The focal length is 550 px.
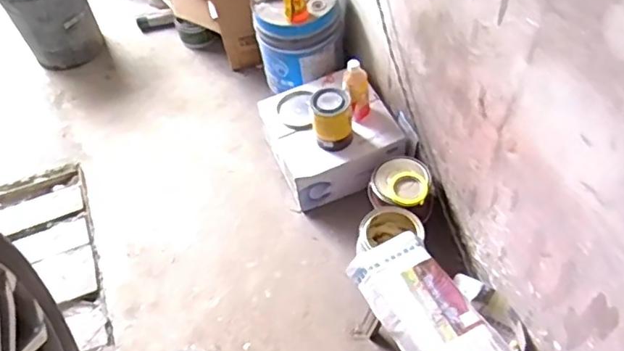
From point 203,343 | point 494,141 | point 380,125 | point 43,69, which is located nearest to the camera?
point 494,141

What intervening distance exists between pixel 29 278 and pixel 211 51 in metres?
1.18

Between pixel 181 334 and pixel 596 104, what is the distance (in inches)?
43.27

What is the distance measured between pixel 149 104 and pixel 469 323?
1410 millimetres

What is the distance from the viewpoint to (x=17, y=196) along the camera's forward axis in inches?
71.13

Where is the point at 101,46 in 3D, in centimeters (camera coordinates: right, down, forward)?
(-82.4, -49.7, 220.7)

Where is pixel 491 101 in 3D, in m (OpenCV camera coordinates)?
(0.350, -0.141, 1.105)

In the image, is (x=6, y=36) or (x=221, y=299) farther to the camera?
(x=6, y=36)

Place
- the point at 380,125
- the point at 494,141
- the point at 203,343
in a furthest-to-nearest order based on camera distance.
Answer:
the point at 380,125, the point at 203,343, the point at 494,141

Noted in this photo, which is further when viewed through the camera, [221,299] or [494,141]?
[221,299]

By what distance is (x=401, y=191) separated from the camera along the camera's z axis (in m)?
1.46

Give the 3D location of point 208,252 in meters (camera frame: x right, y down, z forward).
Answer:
(-0.297, 0.221, 1.567)

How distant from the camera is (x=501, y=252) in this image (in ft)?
4.15

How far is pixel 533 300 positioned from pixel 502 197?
0.785 feet

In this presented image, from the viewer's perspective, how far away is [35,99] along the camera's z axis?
6.933 feet

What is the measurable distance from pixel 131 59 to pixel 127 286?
1.02m

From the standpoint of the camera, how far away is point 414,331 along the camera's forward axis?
1.11 m

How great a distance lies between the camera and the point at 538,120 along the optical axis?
0.97m

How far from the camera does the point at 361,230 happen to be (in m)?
1.40

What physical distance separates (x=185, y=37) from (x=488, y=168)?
1433 mm

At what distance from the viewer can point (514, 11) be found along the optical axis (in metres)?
0.94

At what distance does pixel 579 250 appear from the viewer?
0.98 metres

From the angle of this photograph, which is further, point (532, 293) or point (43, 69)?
point (43, 69)
